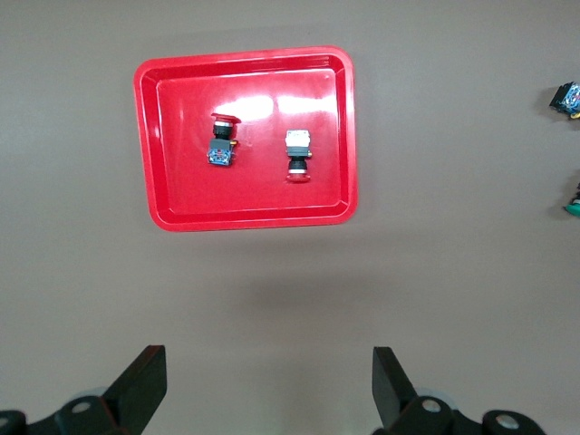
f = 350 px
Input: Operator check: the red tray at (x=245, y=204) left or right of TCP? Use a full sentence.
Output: Aligning the TCP with the red tray at (x=245, y=204) requires a shift to the left.
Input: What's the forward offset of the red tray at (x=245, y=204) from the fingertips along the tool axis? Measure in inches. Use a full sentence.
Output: The approach-axis offset between the TCP and the red tray at (x=245, y=204) is 16.6 in.
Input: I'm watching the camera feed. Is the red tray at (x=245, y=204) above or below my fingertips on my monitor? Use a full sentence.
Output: In the photo, the red tray at (x=245, y=204) is above the fingertips.
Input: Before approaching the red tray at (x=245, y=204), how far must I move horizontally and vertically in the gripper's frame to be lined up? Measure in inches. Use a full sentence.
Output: To center the red tray at (x=245, y=204) on the tool axis, the gripper moves 2.7 in left and 2.1 in up.
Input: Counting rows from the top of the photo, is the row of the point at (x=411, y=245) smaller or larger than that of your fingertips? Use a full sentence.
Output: The row number is smaller for the point at (x=411, y=245).
